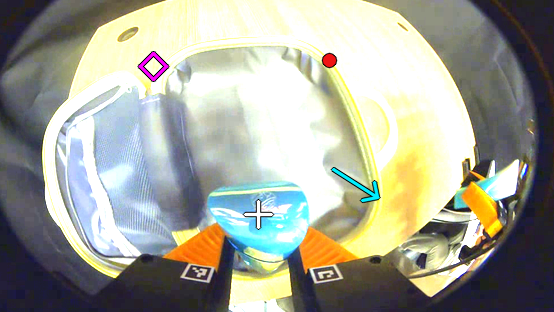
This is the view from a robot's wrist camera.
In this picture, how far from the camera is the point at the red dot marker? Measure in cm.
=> 19.7 cm.
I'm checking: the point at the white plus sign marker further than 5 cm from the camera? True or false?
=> True.
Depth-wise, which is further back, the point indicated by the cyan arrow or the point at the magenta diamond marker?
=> The point at the magenta diamond marker.
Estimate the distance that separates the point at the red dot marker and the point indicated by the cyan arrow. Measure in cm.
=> 19.9 cm.
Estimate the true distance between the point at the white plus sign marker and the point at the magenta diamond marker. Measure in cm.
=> 30.9 cm.
